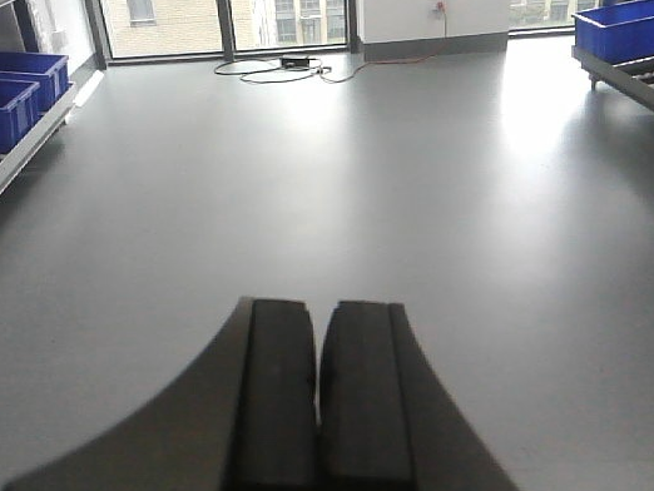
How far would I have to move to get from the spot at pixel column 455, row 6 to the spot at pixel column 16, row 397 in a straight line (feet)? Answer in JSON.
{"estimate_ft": 10.4}
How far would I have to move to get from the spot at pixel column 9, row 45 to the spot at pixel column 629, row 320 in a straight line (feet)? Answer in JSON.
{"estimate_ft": 9.0}
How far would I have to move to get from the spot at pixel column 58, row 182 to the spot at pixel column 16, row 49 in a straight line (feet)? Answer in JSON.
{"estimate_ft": 2.8}
